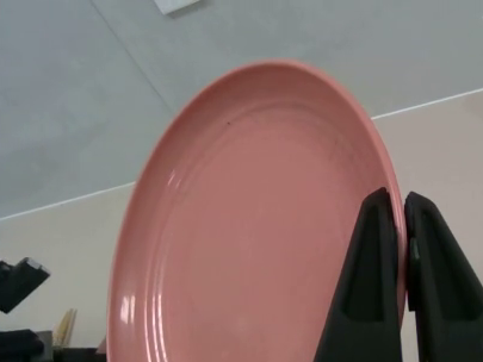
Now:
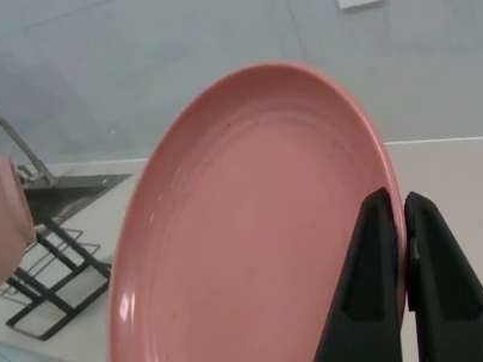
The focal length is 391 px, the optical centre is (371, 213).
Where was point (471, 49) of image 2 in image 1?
[314, 36]
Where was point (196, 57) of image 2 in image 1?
[14, 96]
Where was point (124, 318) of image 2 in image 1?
moved
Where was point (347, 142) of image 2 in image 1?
moved
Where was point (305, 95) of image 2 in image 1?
moved
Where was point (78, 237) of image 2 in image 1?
out of view
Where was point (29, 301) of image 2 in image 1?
out of view
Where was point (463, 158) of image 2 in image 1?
hidden
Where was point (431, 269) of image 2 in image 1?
on the gripper
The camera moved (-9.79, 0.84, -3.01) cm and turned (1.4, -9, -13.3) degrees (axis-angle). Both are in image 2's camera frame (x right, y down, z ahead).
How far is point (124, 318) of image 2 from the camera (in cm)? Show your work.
Same point in image 1: it moved, so can't triangulate
Depth ≈ 17.9 cm
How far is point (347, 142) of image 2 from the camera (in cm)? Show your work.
Same point in image 1: it moved, so can't triangulate
Depth ≈ 13.9 cm
